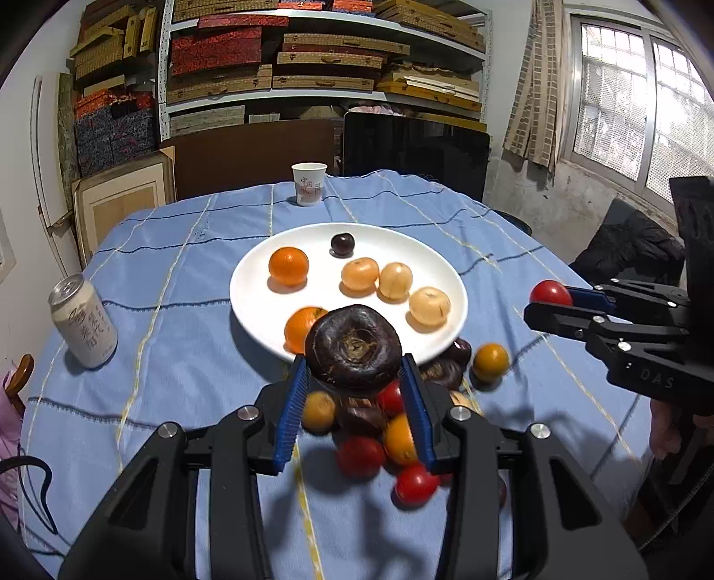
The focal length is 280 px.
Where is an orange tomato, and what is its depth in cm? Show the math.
Pixel: (288, 264)
Endpoints: (268, 266), (308, 266)
Size in pixels = 308 − 268 = 40 px
Real size ≈ 4.5 cm
Depth = focal length × real size / size in pixels = 280 × 4.5 / 40 = 31.5 cm
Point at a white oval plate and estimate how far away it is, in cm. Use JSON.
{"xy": [263, 311], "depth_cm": 27.9}
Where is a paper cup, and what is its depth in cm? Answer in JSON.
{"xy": [308, 176], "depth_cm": 50.6}
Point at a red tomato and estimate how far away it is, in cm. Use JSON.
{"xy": [549, 291], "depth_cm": 14.0}
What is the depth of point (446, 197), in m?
0.635
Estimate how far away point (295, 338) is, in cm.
21.8
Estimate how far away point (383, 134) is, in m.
1.239
